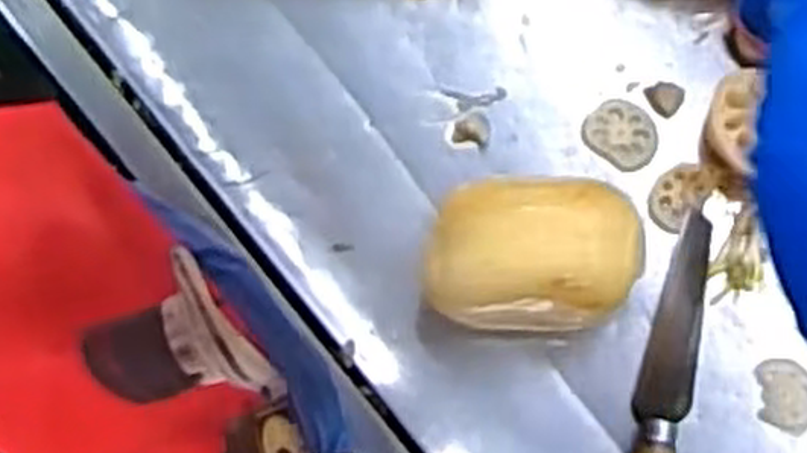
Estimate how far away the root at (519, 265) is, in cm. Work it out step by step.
Edge pixels: (422, 255), (644, 255)
True size ≈ 10.8 cm
Size in pixels = 644 - 422 = 222 px
Focal length ≈ 1180 px
Distance from the camera = focal length · true size / size in pixels = 1180 · 10.8 / 222 = 57.4 cm
